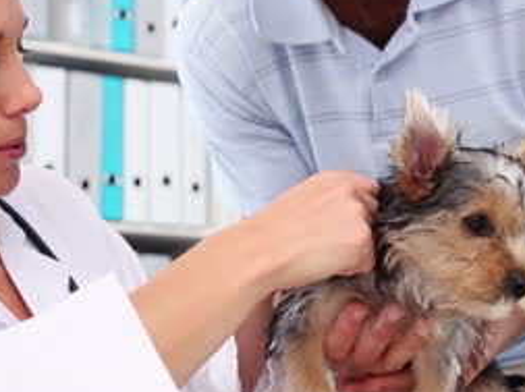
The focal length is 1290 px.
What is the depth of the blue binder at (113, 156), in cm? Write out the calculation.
Endpoints: (113, 77), (112, 219)
Actual size: about 35.4 cm
Size in pixels = sqrt((113 - 112)^2 + (219 - 77)^2) = 142 px
Depth = focal length * actual size / size in pixels = 1290 * 35.4 / 142 = 321.6 cm
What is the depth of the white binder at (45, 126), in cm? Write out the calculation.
Endpoints: (49, 67), (45, 167)
Actual size: about 23.9 cm
Size in pixels = sqrt((49 - 45)^2 + (167 - 67)^2) = 100 px
Depth = focal length * actual size / size in pixels = 1290 * 23.9 / 100 = 308.3 cm
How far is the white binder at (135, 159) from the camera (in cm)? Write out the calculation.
Endpoints: (137, 80), (137, 221)
Actual size: about 35.5 cm
Size in pixels = 221 - 80 = 141 px
Depth = focal length * actual size / size in pixels = 1290 * 35.5 / 141 = 324.8 cm
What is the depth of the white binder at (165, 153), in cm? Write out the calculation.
Endpoints: (165, 84), (165, 223)
Actual size: about 35.4 cm
Size in pixels = 223 - 84 = 139 px
Depth = focal length * actual size / size in pixels = 1290 * 35.4 / 139 = 328.5 cm
